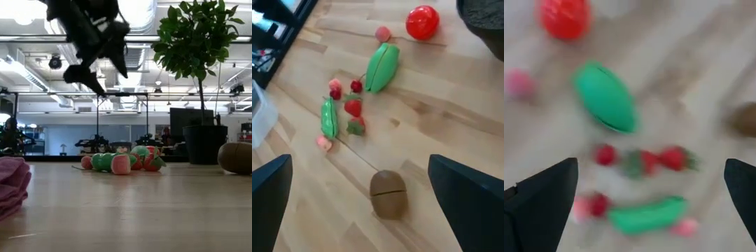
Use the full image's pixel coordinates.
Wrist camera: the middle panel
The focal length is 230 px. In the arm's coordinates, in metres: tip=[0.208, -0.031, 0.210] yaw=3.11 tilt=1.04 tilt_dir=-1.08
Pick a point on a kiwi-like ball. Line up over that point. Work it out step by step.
Kiwi-like ball: pixel (388, 194)
Where the gripper would land: (480, 209)
Gap right in the picture ≈ -0.093 m
Gap up in the picture ≈ 0.023 m
Picture right, in the arm's axes = (cos(yaw), sin(yaw)) = (cos(3.11), sin(3.11)) = (-1.000, 0.032)
Picture up, in the arm's axes = (-sin(yaw), cos(yaw)) = (-0.032, -1.000)
Move = gap right · picture right + gap up · picture up = -0.093 · (-1.000, 0.032) + 0.023 · (-0.032, -1.000) = (0.092, -0.026) m
Goal = tip + move = (0.208, -0.031) + (0.092, -0.026) = (0.300, -0.057) m
Distance to move = √(0.092² + (-0.026)²) = 0.096 m
Lined up already (within 0.02 m)? 0.096 ≥ 0.02, so no
